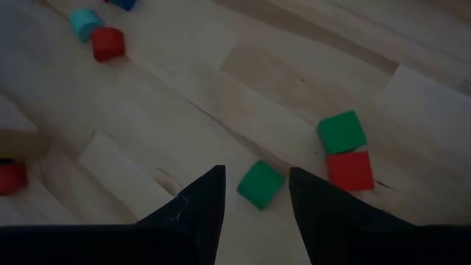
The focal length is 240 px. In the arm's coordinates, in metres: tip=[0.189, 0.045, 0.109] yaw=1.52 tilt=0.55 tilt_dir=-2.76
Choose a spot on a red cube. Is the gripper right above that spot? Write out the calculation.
Red cube: at (349, 171)
Going straight down, the gripper lands at: (280, 170)
Error right in the image ≈ 0.057 m
Error up in the image ≈ 0.001 m
Image right, in the arm's axes = (cos(yaw), sin(yaw)) = (cos(1.52), sin(1.52)) = (0.051, 0.999)
Image up, in the arm's axes = (-sin(yaw), cos(yaw)) = (-0.999, 0.051)
Move = error right × image right + error up × image up = 0.057 × (0.051, 0.999) + 0.001 × (-0.999, 0.051) = (0.002, 0.057) m
New position = tip + move = (0.189, 0.045) + (0.002, 0.057) = (0.191, 0.102) m
Length of the move = √(0.002² + 0.057²) = 0.057 m
Lined up (within 0.02 m)? 0.057 ≥ 0.02, so no
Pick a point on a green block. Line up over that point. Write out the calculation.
Green block: at (261, 185)
Going straight down, the gripper lands at: (280, 170)
Error right in the image ≈ -0.015 m
Error up in the image ≈ -0.013 m
Image right, in the arm's axes = (cos(yaw), sin(yaw)) = (cos(1.52), sin(1.52)) = (0.051, 0.999)
Image up, in the arm's axes = (-sin(yaw), cos(yaw)) = (-0.999, 0.051)
Move = error right × image right + error up × image up = -0.015 × (0.051, 0.999) + (-0.013) × (-0.999, 0.051) = (0.012, -0.016) m
New position = tip + move = (0.189, 0.045) + (0.012, -0.016) = (0.201, 0.029) m
Length of the move = √(0.012² + (-0.016)²) = 0.02000 m
Lined up before moving (within 0.02 m)? 0.02000 ≥ 0.02, so no
